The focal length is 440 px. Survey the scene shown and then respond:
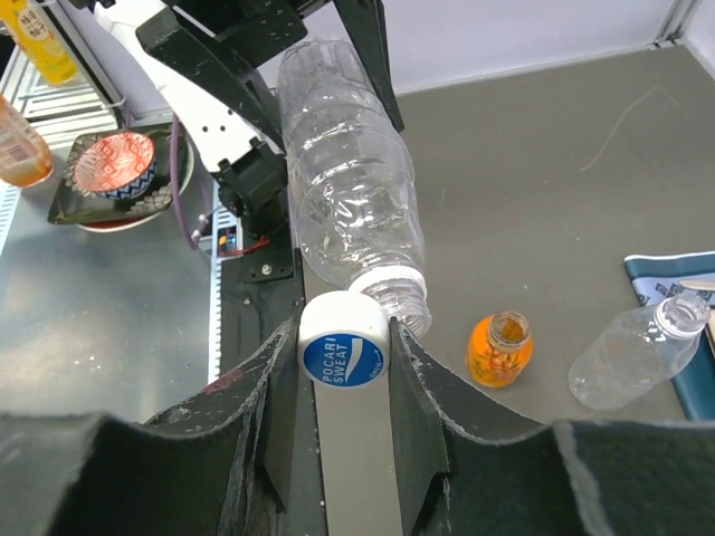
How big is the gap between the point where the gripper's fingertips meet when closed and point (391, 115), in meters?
0.152

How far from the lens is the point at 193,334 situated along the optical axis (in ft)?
1.884

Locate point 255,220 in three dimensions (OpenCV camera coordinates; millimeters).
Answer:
(-142, -71, 608)

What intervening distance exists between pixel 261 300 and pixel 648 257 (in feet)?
1.664

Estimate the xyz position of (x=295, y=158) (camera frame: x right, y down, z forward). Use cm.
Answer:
(-2.8, -5.2, 19.9)

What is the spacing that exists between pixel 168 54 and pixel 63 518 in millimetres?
211

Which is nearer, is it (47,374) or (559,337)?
(559,337)

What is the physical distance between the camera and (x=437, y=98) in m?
0.758

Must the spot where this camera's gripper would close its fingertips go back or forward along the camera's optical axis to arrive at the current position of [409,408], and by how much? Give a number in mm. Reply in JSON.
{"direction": "back", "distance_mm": 69}

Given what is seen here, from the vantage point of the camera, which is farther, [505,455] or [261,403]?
[261,403]

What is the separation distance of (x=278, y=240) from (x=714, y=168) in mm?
638

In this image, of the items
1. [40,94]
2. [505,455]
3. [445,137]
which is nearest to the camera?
[505,455]

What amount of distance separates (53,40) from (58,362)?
632 mm

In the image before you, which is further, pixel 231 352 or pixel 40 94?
pixel 40 94

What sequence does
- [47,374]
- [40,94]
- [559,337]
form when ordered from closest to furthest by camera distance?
1. [559,337]
2. [47,374]
3. [40,94]

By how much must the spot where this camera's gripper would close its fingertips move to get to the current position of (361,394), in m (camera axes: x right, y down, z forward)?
(0.008, 0.125, 0.366)

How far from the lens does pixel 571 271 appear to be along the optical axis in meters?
0.567

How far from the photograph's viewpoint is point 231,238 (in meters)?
0.646

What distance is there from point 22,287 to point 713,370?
0.906m

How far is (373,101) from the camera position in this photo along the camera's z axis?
0.716 ft

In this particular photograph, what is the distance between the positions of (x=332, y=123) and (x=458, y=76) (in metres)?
0.733

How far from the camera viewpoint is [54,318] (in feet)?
1.987

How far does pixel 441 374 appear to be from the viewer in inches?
3.82

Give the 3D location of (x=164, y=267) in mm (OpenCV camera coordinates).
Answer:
(-279, -6, 632)

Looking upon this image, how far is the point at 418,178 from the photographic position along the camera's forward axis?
67.2 centimetres

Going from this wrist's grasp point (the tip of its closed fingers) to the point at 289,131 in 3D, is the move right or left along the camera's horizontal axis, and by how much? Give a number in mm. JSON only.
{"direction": "left", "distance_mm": 30}

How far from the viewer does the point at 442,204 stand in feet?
2.106
